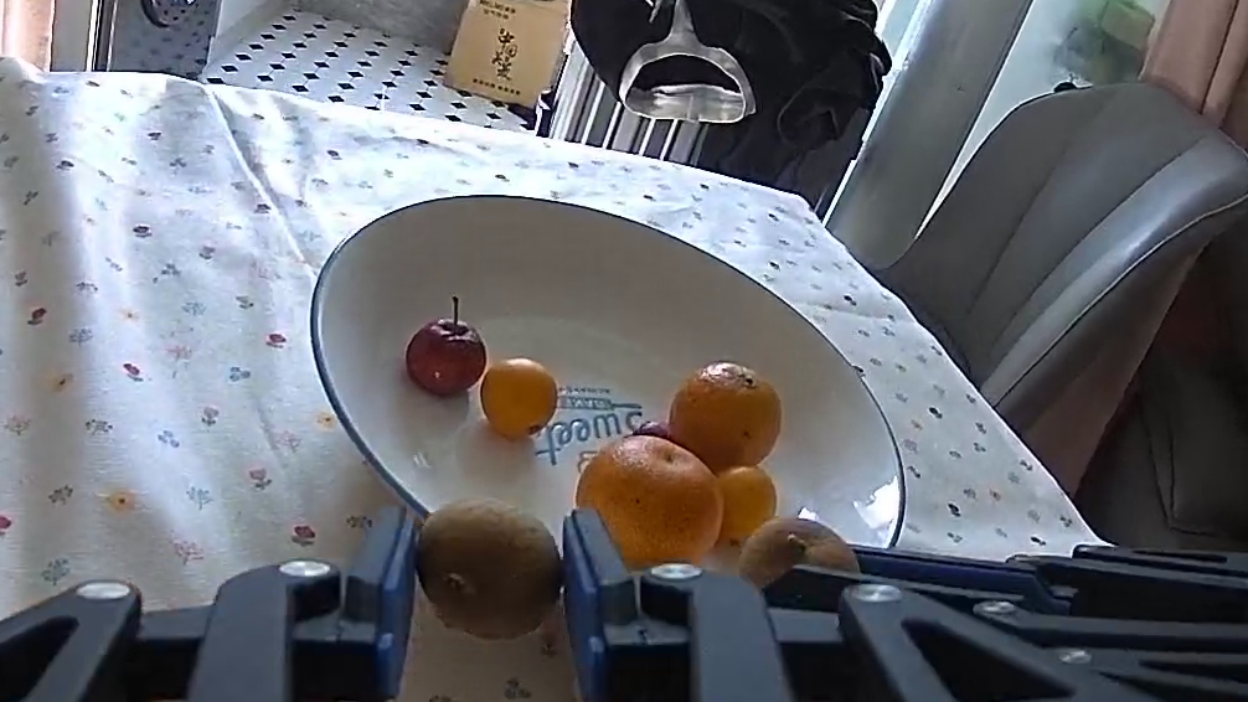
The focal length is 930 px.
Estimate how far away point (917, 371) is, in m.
0.439
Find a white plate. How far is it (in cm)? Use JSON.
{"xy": [617, 304], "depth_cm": 37.2}
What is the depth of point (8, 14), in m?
1.109
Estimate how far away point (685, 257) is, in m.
0.382
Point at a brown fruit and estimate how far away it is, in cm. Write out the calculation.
Location: (486, 561)
Endpoints: (488, 500), (488, 638)
Apparent span = 638 - 500 = 138 px
Real span ≈ 2.2 cm
Distance from the camera = focal length × real span / apparent span = 930 × 2.2 / 138 = 14.8 cm
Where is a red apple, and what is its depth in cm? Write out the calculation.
Location: (444, 354)
Endpoints: (414, 383), (477, 333)
Apparent span = √((477 - 414)² + (383 - 333)²) = 80 px
Real span ≈ 2.7 cm
Distance from the camera = focal length × real span / apparent span = 930 × 2.7 / 80 = 31.4 cm
